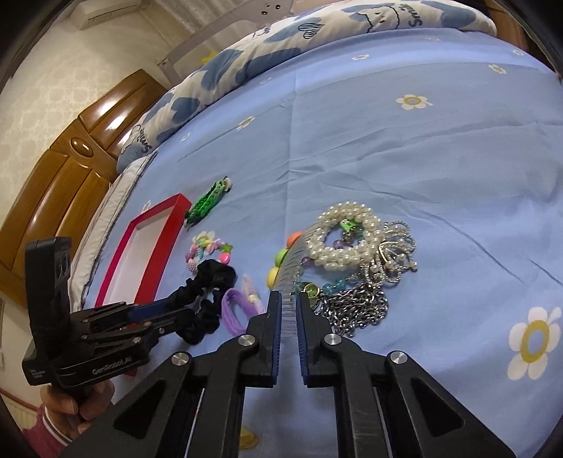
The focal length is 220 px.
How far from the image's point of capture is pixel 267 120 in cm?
35.6

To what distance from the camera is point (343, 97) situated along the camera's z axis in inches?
11.17

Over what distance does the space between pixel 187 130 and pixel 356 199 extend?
0.74 metres

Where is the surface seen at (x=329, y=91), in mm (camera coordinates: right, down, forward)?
(77, -270, 315)

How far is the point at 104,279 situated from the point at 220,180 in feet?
1.05

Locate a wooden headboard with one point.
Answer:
[70, 169]

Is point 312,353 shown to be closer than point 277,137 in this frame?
Yes

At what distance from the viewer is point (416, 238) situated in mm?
134

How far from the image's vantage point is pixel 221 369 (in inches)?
2.41

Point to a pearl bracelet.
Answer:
(341, 239)

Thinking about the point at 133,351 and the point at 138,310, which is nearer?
the point at 133,351

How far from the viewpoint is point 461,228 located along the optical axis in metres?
0.12

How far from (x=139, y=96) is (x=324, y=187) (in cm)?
170.5

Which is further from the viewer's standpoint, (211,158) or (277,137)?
(211,158)

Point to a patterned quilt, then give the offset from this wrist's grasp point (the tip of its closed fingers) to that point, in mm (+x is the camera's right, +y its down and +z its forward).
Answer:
[246,67], offset (-148, -685, 471)

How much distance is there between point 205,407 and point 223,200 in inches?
10.48

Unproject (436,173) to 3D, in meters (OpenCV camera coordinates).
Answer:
(0.131, -0.060, 0.149)

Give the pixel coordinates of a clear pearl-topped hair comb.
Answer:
[295, 260]

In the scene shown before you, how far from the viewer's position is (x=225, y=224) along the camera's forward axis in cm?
25.0

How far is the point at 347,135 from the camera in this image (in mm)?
229

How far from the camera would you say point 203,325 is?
0.17 m

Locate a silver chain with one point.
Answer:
(355, 310)
